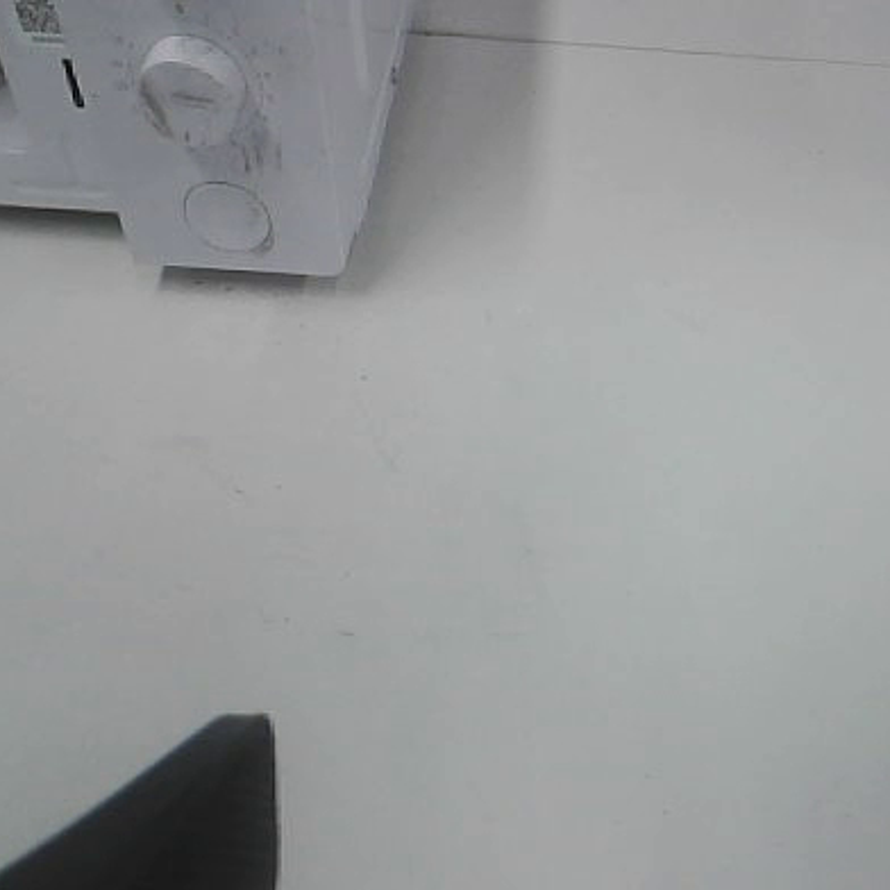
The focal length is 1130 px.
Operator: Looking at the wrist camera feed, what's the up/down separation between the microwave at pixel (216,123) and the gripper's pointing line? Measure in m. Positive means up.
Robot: +0.052
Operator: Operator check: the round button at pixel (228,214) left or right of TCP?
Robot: left
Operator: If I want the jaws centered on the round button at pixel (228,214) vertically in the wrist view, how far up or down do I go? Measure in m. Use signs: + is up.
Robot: +0.014
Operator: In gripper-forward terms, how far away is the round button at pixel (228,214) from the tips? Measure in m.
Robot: 0.394
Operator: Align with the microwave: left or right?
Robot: left
